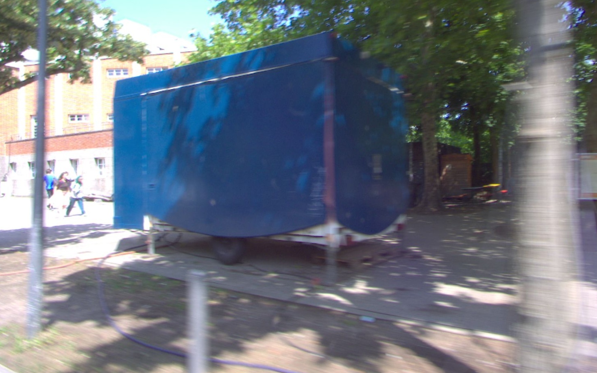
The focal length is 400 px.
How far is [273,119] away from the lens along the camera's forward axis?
5328mm

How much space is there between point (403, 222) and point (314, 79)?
310cm

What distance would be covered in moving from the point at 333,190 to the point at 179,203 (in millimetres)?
2827

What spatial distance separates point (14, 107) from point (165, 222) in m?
34.1

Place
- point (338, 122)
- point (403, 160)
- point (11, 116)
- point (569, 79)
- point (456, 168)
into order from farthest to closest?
point (11, 116)
point (456, 168)
point (403, 160)
point (338, 122)
point (569, 79)

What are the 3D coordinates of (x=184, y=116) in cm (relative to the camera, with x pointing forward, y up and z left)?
(637, 105, 176)

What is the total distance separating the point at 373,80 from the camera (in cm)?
571

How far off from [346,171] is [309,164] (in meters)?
0.48

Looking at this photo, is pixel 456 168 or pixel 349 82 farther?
pixel 456 168

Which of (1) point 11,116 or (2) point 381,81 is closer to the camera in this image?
(2) point 381,81

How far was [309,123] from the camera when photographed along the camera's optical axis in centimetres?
498

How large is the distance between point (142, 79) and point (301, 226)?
13.1ft

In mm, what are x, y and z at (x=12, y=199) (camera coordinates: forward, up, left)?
(26746, -756, 17777)

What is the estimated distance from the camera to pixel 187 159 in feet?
20.8

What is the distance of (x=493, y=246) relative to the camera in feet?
22.8

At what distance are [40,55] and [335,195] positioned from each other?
315 centimetres

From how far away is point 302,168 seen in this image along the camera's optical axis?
5064 millimetres

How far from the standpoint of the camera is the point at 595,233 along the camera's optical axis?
7.12ft

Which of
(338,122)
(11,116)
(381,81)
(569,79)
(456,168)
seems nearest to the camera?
(569,79)

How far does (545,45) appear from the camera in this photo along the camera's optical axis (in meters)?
1.97

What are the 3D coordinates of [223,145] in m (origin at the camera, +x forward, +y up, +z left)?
(5.87, 0.57, 1.07)

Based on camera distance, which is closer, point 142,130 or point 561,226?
point 561,226

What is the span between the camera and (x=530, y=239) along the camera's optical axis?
7568mm
